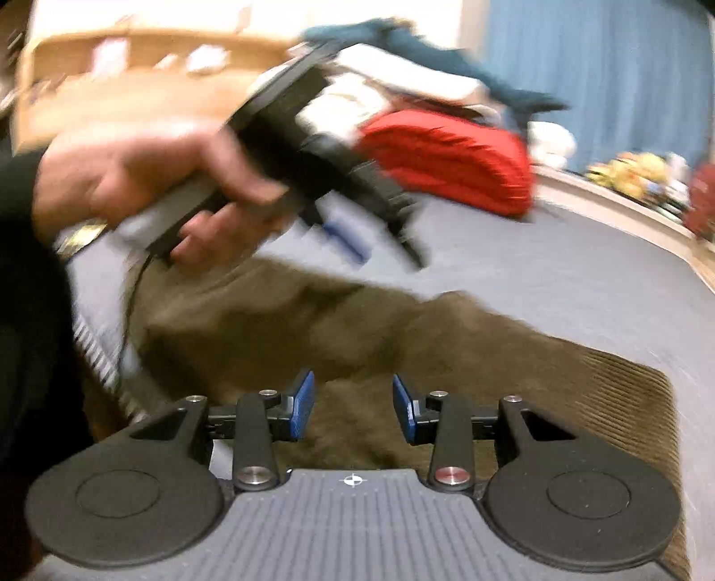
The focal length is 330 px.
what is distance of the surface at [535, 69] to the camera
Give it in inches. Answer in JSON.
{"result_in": 61.7}
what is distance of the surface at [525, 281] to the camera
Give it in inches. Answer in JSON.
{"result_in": 21.9}
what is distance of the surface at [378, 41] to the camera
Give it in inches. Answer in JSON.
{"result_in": 41.8}
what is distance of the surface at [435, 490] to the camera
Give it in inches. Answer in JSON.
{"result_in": 2.2}
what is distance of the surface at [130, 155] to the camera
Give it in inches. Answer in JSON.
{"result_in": 5.9}
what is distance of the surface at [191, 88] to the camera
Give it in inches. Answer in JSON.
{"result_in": 42.6}
